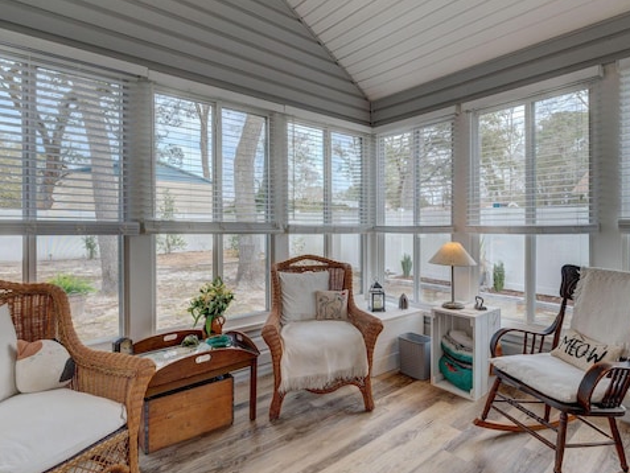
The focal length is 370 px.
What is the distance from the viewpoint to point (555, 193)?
2.96 meters

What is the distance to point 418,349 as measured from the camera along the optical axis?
332 centimetres

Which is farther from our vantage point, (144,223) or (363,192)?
(363,192)

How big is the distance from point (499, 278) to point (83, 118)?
11.8 ft

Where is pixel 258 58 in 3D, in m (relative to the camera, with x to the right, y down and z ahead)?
(-0.52, -1.64, 3.42)

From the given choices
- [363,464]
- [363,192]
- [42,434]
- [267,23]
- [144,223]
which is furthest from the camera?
[363,192]

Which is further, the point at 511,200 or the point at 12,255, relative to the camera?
the point at 511,200

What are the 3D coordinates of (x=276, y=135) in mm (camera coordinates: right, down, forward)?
(-363, -979, 3594)

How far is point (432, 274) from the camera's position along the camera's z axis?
12.9ft

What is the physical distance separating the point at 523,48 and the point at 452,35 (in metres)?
0.61

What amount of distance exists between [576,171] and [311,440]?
281 cm

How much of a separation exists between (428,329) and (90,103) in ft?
11.5

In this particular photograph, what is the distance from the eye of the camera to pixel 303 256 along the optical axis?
131 inches

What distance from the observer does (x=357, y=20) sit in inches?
136

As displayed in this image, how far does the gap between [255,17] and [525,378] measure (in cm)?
356

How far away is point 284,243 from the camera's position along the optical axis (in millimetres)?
3663

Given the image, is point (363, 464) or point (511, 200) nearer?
point (363, 464)

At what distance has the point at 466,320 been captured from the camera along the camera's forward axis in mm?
3291

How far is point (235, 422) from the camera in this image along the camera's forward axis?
2.59 meters

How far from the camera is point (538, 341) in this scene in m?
2.99

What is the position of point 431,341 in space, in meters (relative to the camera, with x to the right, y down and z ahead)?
(1.04, 0.93, 3.24)

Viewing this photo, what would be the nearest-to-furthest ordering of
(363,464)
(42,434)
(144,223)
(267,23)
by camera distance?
(42,434)
(363,464)
(144,223)
(267,23)

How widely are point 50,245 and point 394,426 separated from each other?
8.68 ft
